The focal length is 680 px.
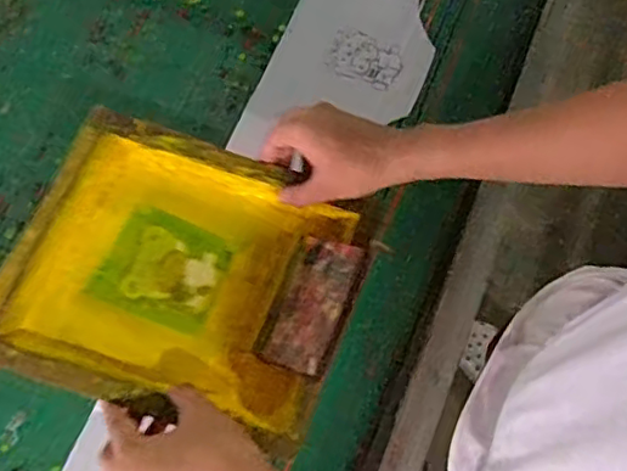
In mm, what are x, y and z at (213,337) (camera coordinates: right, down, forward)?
(-90, 93, 685)

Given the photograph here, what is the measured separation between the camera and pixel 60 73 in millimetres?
839

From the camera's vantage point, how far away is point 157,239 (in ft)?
2.311

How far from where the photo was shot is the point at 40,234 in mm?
681

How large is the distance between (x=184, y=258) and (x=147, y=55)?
288 mm

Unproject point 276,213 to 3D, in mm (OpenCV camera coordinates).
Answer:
(-34, -24, 701)

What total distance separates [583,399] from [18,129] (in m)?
0.710

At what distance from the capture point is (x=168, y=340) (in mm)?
683

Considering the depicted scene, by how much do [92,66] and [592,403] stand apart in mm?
689

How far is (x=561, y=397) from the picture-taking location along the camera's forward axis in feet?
1.303

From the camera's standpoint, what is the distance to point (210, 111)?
32.46 inches

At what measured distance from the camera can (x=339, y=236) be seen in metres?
0.697

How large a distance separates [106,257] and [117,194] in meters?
0.061

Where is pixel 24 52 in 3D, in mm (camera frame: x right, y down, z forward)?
(-338, -220, 857)

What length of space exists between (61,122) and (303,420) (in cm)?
44.7

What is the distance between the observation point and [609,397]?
1.150 feet

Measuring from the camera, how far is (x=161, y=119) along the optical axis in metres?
0.822
